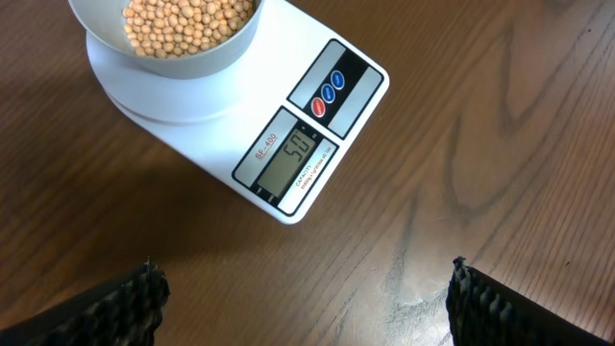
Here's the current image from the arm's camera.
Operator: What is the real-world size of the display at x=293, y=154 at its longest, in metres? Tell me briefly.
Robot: Around 0.051 m, longest side.
